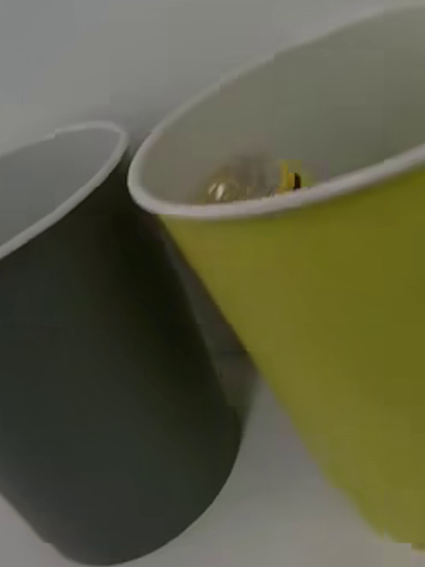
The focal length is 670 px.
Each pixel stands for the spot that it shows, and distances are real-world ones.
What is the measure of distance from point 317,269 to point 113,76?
243 millimetres

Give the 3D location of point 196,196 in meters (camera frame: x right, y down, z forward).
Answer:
(-0.009, -0.048, 0.361)

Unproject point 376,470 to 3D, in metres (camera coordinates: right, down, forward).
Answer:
(0.078, 0.088, 0.332)

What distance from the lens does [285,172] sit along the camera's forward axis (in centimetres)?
39.3

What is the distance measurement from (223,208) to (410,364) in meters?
0.101

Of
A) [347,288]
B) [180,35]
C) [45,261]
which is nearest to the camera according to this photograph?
[347,288]

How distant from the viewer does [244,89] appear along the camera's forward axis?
37.9cm

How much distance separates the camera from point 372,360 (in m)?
0.276

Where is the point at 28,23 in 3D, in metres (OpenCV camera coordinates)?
(-0.119, -0.168, 0.415)

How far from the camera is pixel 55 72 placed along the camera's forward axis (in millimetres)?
432

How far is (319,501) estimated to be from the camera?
0.412 m

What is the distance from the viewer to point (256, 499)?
43.3 cm

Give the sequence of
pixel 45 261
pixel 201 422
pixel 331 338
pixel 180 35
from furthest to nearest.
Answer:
pixel 201 422 > pixel 180 35 > pixel 45 261 > pixel 331 338

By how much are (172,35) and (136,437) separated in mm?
240

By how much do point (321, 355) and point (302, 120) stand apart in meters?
0.169

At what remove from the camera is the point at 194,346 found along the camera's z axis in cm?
43.2

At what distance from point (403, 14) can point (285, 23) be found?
0.216 ft

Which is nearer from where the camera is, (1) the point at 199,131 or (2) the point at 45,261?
(2) the point at 45,261

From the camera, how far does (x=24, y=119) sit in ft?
1.514

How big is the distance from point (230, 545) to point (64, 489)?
4.07 inches

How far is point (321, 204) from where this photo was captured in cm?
22.3

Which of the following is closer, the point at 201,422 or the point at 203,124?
the point at 203,124

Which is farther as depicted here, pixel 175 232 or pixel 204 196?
pixel 204 196
